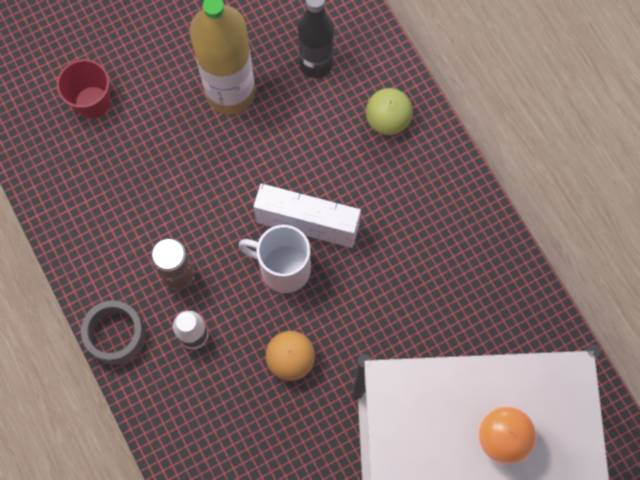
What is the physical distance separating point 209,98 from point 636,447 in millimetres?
911

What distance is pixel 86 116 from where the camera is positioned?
1.89 m

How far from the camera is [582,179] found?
2.71 m

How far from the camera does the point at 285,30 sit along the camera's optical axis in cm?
194.6

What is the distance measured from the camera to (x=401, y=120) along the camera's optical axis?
6.011 feet

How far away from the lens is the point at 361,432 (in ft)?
5.70

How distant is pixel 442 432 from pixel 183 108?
30.79 inches

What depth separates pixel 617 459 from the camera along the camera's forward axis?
1732mm

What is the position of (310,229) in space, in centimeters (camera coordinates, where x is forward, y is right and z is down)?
(179.5, -1.6, -1.7)

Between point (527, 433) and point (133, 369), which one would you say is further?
point (133, 369)

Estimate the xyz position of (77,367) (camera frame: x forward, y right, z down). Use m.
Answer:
(2.579, -0.575, 0.302)

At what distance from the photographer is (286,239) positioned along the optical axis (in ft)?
5.87

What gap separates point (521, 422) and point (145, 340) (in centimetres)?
68.3

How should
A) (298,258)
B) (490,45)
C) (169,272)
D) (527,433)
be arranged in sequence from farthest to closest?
(490,45) > (298,258) > (169,272) > (527,433)

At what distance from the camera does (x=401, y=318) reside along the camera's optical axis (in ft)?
5.90

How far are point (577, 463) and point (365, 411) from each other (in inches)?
16.33

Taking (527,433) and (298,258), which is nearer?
(527,433)
